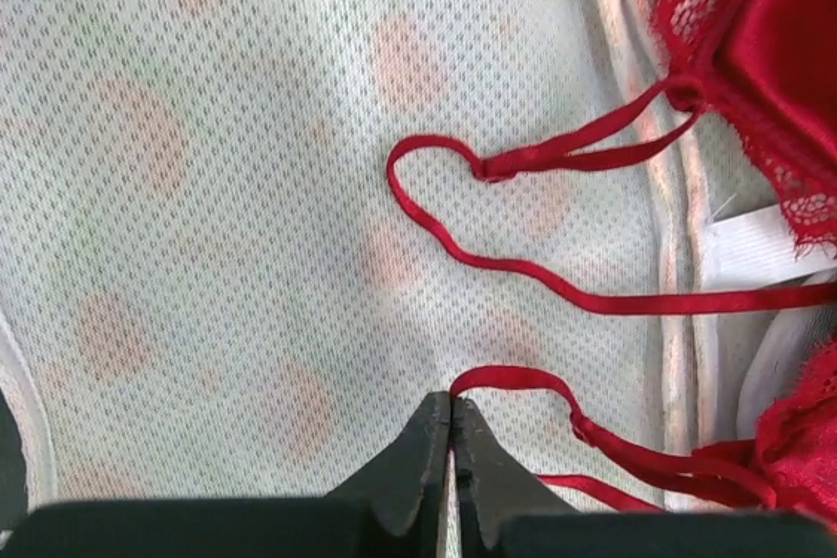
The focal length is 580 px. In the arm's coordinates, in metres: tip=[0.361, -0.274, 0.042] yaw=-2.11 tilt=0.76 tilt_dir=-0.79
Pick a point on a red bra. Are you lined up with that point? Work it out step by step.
Red bra: at (818, 63)
Spot straight below the gripper: (434, 389)
Gap right in the image: about 0.094 m
Gap up in the image: about 0.090 m
Image right, in the arm's axes = (cos(yaw), sin(yaw)) = (cos(-2.11), sin(-2.11)) = (-0.513, -0.858)
Image up, in the arm's axes = (-sin(yaw), cos(yaw)) = (0.858, -0.513)
Move = gap right * image right + gap up * image up = 0.094 * (-0.513, -0.858) + 0.090 * (0.858, -0.513) = (0.029, -0.127) m
Goal = tip + move = (0.361, -0.274) + (0.029, -0.127) = (0.390, -0.401) m
Distance to move = sqrt(0.029^2 + (-0.127)^2) = 0.130 m
Lined up (within 0.02 m)? 0.130 >= 0.02, so no
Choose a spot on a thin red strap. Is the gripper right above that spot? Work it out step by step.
Thin red strap: at (705, 476)
Spot straight below the gripper: (434, 389)
Gap right in the image: about 0.076 m
Gap up in the image: about -0.024 m
Image right, in the arm's axes = (cos(yaw), sin(yaw)) = (cos(-2.11), sin(-2.11)) = (-0.513, -0.858)
Image up, in the arm's axes = (-sin(yaw), cos(yaw)) = (0.858, -0.513)
Move = gap right * image right + gap up * image up = 0.076 * (-0.513, -0.858) + (-0.024) * (0.858, -0.513) = (-0.060, -0.053) m
Goal = tip + move = (0.361, -0.274) + (-0.060, -0.053) = (0.301, -0.327) m
Distance to move = sqrt((-0.060)^2 + (-0.053)^2) = 0.080 m
Lined up (within 0.02 m)? 0.080 >= 0.02, so no
